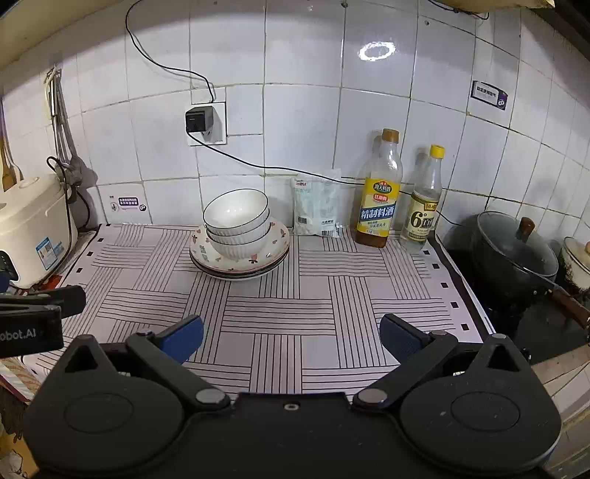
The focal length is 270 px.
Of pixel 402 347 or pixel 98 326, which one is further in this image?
pixel 98 326

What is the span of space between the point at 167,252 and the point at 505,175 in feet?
2.915

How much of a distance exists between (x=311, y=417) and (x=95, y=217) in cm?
81.7

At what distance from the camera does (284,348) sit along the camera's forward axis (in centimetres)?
39.3

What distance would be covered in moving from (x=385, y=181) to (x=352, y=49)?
0.908 feet

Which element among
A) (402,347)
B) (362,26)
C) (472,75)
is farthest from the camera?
(472,75)

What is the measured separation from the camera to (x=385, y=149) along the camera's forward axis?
0.485 meters

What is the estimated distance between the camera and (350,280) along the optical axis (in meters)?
0.515

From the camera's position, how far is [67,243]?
50.7cm

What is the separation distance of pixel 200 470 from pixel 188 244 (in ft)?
1.944

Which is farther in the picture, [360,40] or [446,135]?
[446,135]

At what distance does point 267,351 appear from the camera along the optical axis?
1.272 feet

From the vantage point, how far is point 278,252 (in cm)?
52.0

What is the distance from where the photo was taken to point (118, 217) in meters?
0.635

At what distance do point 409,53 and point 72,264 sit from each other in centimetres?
89.0

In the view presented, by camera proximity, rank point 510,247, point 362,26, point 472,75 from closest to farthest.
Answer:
1. point 362,26
2. point 472,75
3. point 510,247

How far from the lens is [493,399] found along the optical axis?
1.74 inches

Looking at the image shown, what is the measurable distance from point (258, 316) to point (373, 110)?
1.506 ft

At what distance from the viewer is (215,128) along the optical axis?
50.6 cm

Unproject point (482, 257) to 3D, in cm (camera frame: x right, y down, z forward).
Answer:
(43.2, 0.6, 50.4)

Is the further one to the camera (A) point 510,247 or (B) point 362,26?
(A) point 510,247

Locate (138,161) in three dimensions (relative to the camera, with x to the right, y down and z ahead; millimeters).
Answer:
(-357, -219, 545)

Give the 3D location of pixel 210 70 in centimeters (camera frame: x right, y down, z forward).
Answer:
(-15.8, -36.2, 43.0)
